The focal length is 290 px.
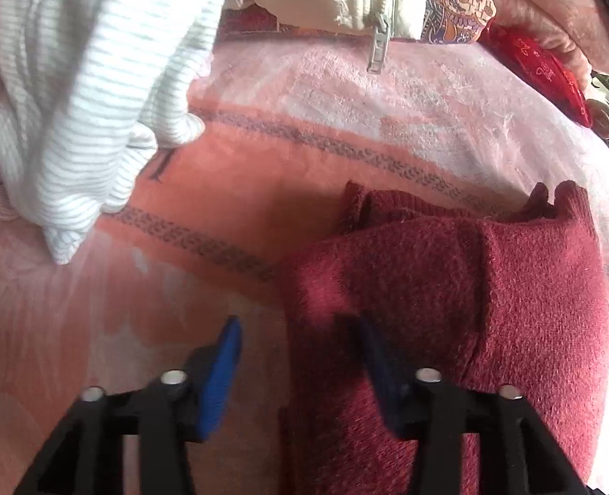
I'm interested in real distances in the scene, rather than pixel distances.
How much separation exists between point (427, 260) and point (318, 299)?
0.173ft

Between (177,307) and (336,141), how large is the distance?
158mm

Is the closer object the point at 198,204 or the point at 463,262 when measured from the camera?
the point at 463,262

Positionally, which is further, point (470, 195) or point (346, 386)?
point (470, 195)

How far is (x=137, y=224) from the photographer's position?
17.1 centimetres

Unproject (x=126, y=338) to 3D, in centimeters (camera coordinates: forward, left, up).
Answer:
(14.4, 10.6, -5.5)

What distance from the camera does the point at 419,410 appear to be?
67mm

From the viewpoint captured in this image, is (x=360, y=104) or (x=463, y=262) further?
(x=360, y=104)

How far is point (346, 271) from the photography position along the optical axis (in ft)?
0.41

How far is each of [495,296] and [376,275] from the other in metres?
0.06

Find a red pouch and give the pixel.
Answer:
(541, 70)

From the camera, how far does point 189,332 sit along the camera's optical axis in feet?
0.49

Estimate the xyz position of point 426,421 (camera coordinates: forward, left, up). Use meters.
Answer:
(0.061, -0.032, -0.046)

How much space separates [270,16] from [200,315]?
0.25 meters

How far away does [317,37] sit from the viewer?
261 millimetres

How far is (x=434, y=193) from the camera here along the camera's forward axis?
195 millimetres

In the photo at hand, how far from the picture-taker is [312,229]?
17.7cm

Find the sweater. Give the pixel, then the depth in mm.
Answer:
(465, 302), 115 mm

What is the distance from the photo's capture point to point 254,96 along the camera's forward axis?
21.8cm
